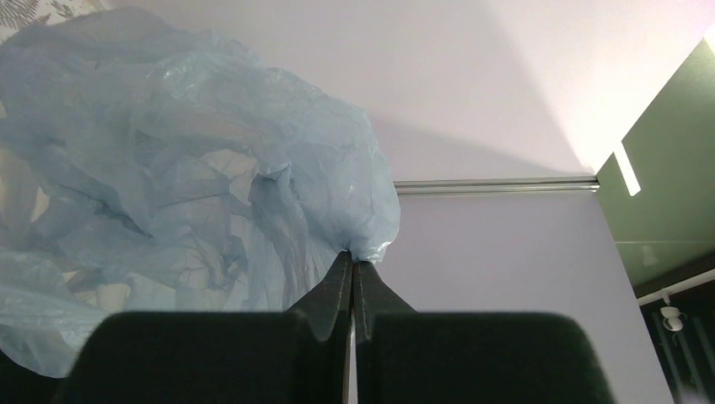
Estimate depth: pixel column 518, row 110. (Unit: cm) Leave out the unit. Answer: 72.6
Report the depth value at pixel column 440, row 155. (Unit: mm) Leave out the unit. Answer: 857
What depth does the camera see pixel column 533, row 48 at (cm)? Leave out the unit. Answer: 60.1
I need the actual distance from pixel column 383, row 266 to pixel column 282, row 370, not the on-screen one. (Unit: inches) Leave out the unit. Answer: 33.9
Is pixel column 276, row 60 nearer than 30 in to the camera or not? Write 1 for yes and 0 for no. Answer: 1
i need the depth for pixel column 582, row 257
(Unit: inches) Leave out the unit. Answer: 33.7
